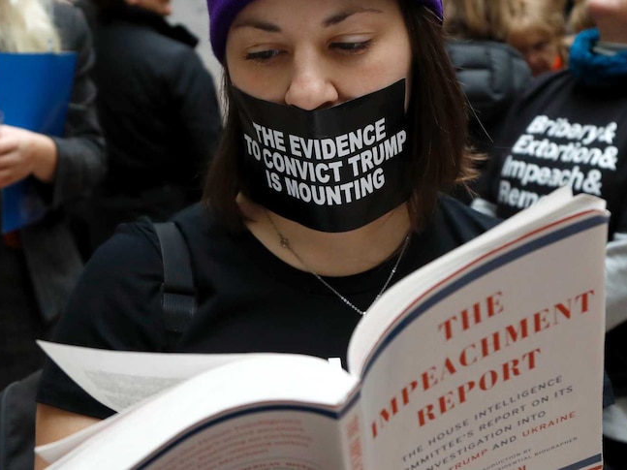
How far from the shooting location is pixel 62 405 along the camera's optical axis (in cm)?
118

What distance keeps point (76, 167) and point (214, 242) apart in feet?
3.33

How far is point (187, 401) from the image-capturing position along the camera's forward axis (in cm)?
84

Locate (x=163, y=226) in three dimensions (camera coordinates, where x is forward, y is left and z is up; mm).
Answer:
(1324, 218, 13)

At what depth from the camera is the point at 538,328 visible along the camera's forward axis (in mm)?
974

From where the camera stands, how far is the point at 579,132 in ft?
7.26

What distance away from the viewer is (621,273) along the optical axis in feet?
6.62

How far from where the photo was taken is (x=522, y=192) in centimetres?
226

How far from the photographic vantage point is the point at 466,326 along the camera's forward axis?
0.92 metres

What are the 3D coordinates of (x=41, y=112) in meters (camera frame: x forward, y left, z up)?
(2.18, 0.65, 0.29)

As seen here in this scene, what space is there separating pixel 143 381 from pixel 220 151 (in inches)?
19.7

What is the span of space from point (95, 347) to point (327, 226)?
0.35 m

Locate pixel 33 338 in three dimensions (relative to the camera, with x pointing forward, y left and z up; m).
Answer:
(2.23, 0.68, -0.25)

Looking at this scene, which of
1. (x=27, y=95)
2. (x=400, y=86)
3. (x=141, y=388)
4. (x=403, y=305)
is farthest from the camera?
(x=27, y=95)

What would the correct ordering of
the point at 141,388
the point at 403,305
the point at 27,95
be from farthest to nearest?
the point at 27,95 > the point at 141,388 > the point at 403,305

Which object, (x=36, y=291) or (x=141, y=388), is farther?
(x=36, y=291)

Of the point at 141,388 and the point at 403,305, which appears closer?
the point at 403,305

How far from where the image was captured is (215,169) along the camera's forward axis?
4.61 ft

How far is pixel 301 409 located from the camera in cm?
82

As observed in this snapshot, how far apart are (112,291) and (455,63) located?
1.76 metres

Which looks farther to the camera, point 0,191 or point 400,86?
point 0,191

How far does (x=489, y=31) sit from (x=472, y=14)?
8cm

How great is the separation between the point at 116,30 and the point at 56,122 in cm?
105
